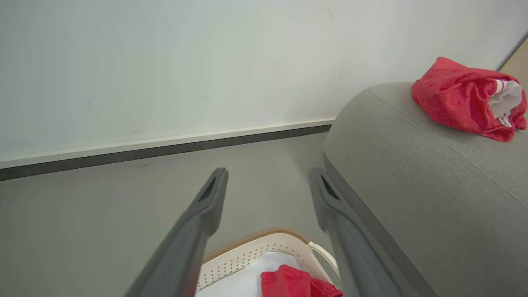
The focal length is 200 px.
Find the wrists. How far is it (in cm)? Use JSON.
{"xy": [466, 98], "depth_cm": 33.9}
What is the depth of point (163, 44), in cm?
45.0
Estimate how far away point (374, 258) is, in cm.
5.9
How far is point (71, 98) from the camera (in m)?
0.444
